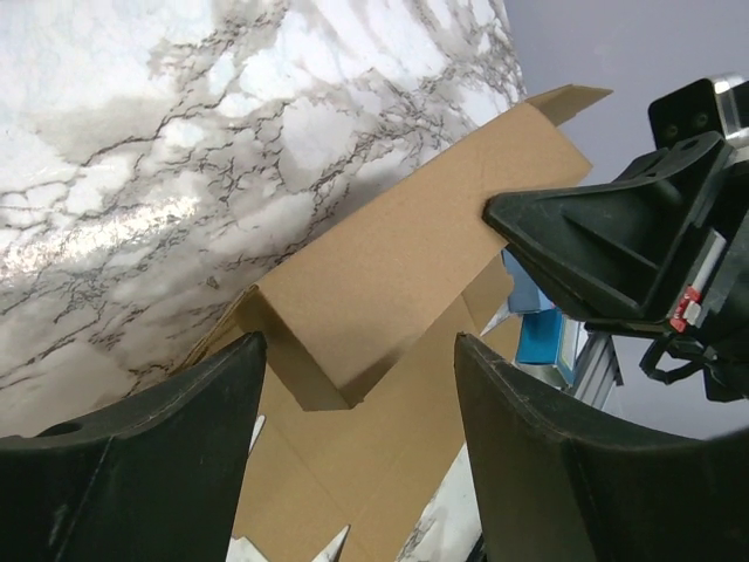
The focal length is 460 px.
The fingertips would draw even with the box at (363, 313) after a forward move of 11 mm.
